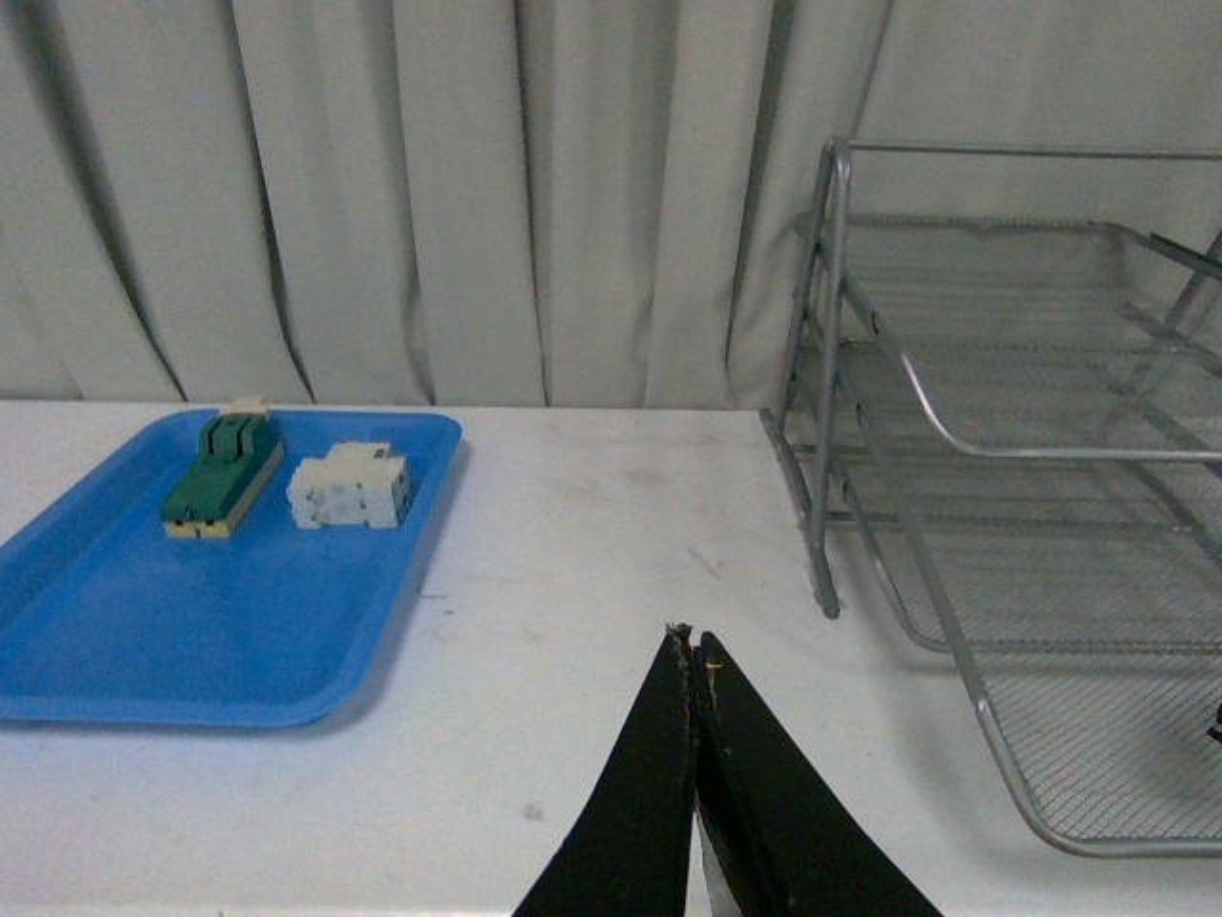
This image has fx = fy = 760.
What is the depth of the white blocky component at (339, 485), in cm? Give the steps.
Physical span ≈ 8.5 cm
Opposite edges: (289, 485), (409, 485)
Span in the image = 409 − 289 = 120 px
Distance from the camera = focal length × physical span / span in the image = 760 × 8.5 / 120 = 53.8 cm
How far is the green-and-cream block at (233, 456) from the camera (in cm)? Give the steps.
Physical span ≈ 12.0 cm
Opposite edges: (180, 538), (263, 413)
Span in the image = √((263 − 180)² + (538 − 413)²) = 150 px
Distance from the camera = focal length × physical span / span in the image = 760 × 12.0 / 150 = 60.8 cm
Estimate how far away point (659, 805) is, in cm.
6.8
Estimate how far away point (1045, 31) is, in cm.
53.6
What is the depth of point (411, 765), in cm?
39.0
